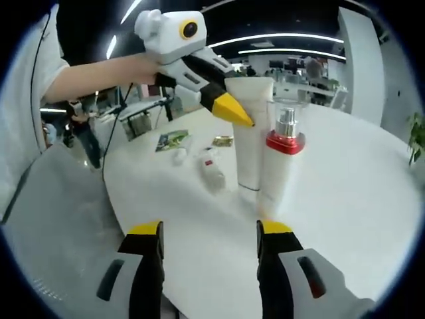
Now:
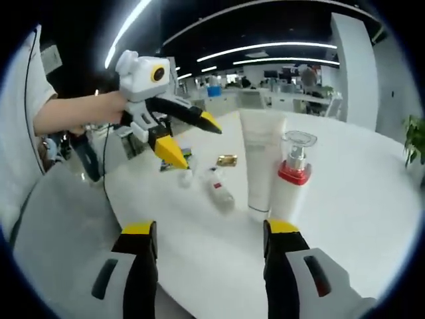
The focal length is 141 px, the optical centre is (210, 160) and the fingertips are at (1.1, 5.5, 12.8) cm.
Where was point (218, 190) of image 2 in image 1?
[208, 168]
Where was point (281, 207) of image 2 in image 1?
[271, 183]
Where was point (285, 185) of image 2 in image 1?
[274, 155]
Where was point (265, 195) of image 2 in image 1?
[256, 171]
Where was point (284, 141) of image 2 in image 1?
[271, 104]
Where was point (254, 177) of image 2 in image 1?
[243, 150]
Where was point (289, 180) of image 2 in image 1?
[279, 149]
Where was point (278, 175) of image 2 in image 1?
[267, 144]
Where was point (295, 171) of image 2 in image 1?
[285, 138]
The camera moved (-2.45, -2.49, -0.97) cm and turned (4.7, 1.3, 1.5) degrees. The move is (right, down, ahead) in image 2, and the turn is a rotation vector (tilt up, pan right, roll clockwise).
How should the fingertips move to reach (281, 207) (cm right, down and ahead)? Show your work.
Same point in image 1: (271, 183)
Lens distortion: too large to triangulate
Estimated depth ≈ 16.1 cm
Right of the camera ≈ 9.3 cm
Down from the camera ≈ 6.2 cm
Offset = (right, down, depth) - fingertips = (9.3, 6.2, 16.1) - (1.1, 5.5, 12.8) = (8.2, 0.7, 3.3) cm
Is that point where the fingertips would close? no
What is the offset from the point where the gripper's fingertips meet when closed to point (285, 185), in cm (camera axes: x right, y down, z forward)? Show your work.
Same point in image 1: (274, 155)
Lens distortion: too large to triangulate
Estimated depth ≈ 14.6 cm
Right of the camera ≈ 8.8 cm
Down from the camera ≈ 2.9 cm
Offset = (right, down, depth) - fingertips = (8.8, 2.9, 14.6) - (1.1, 5.5, 12.8) = (7.7, -2.6, 1.8) cm
Is that point where the fingertips would close? no
